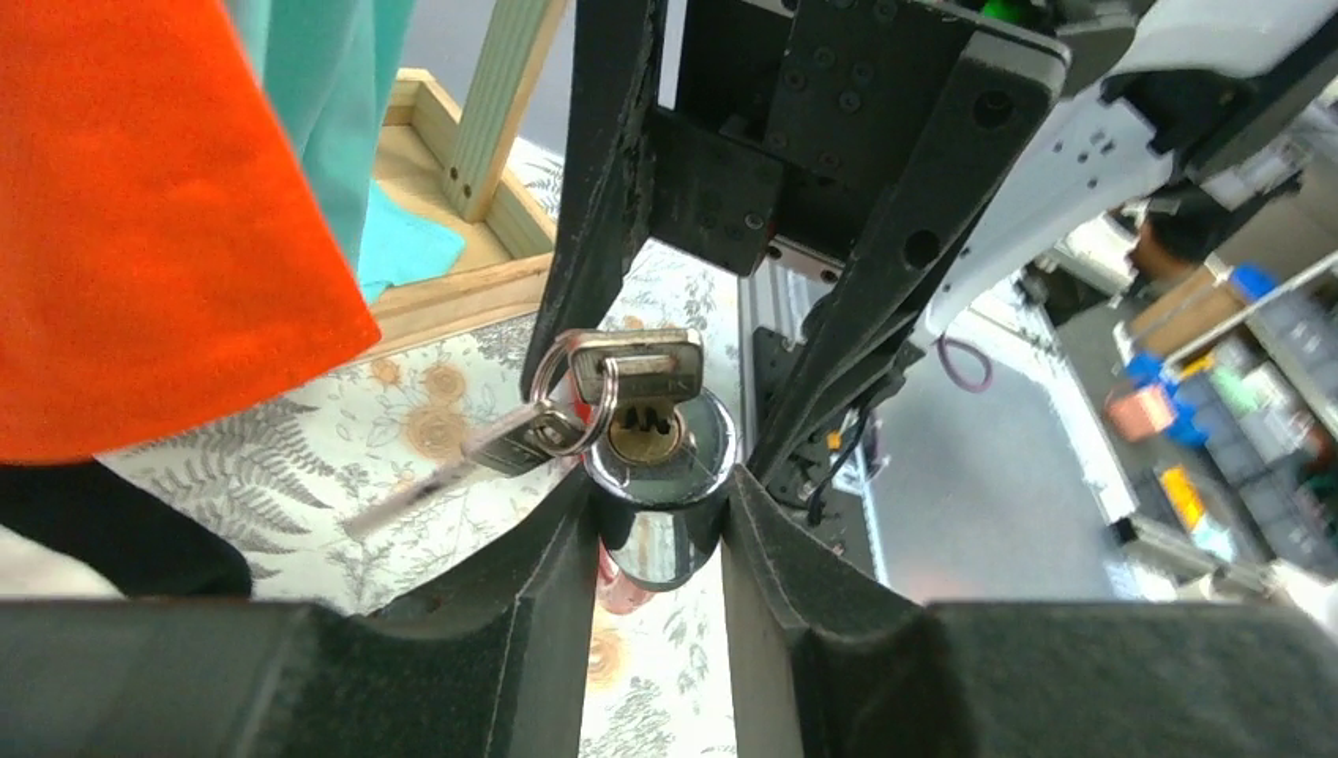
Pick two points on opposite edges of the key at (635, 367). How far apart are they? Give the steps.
Real size ≈ 2.0 cm
Endpoints: (572, 369), (703, 365)
Size in pixels = √((703 − 572)² + (369 − 365)²) = 131 px
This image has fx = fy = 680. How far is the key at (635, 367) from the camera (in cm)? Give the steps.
Distance from the camera = focal length × real size / size in pixels = 680 × 2.0 / 131 = 10.4 cm
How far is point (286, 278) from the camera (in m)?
0.14
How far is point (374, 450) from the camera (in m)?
0.41
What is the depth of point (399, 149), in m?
0.58
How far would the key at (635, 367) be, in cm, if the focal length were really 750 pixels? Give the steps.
Distance from the camera = focal length × real size / size in pixels = 750 × 2.0 / 131 = 11.5 cm
